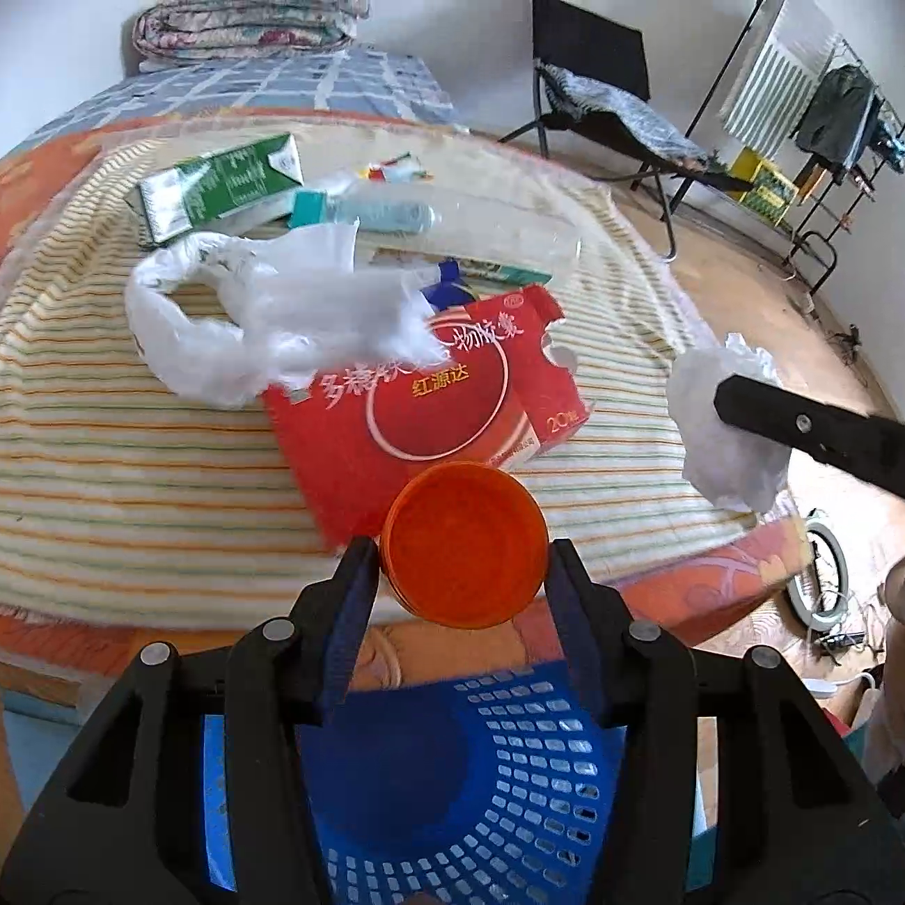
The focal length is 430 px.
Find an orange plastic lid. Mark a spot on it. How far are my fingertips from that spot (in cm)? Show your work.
Where the fingertips would meet: pixel (457, 550), depth ≈ 13.1 cm
Orange plastic lid: pixel (462, 545), depth ≈ 12.4 cm
Ahead = object depth - fingertip depth = 12.4 - 13.1 = -0.7 cm
Right of the fingertips ≈ 0.2 cm
Down from the fingertips ≈ -0.3 cm
Distance = sqrt(ahead^2 + right^2 + down^2) = sqrt((-0.7)^2 + 0.2^2 + (-0.3)^2) = 0.8 cm
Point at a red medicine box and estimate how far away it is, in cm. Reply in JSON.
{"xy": [429, 383], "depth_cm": 17.3}
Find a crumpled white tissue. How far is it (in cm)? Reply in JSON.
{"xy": [729, 431], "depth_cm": 13.6}
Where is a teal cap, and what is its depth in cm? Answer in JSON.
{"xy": [308, 209], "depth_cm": 20.9}
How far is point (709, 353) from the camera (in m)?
0.153
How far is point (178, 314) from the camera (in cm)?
14.5
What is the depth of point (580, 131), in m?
0.886
